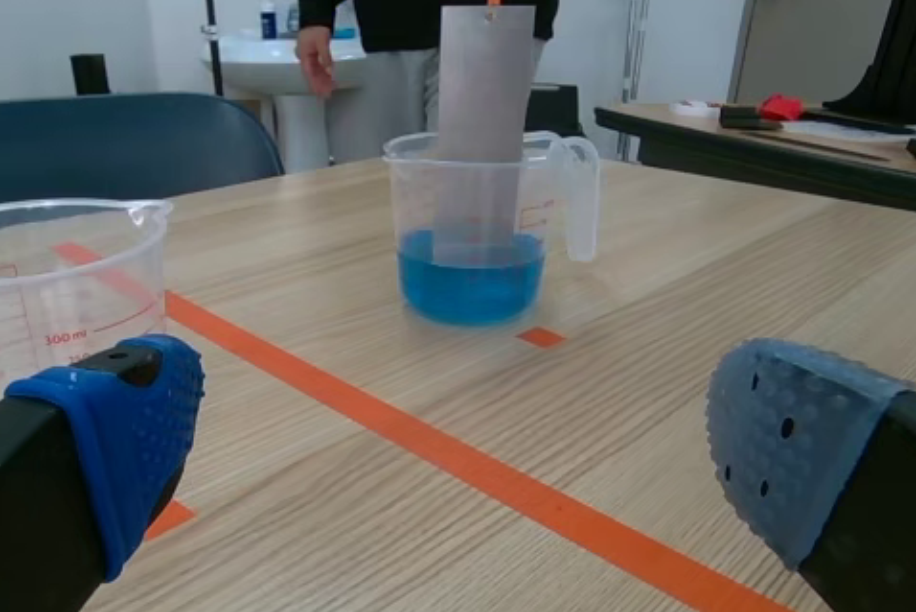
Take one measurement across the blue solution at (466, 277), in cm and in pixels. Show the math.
True span ≈ 7.2 cm
Endpoints: (401, 274), (539, 282)
Apparent span = √((539 − 401)² + (282 − 274)²) = 138 px
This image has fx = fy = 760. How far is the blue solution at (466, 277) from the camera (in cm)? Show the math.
Distance from the camera = focal length × true span ÷ apparent span = 760 × 7.2 ÷ 138 = 39.7 cm
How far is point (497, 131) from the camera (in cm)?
37.1
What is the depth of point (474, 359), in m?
0.360
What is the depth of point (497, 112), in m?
0.366
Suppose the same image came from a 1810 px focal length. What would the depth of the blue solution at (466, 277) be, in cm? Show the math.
Distance from the camera = focal length × true span ÷ apparent span = 1810 × 7.2 ÷ 138 = 94.4 cm
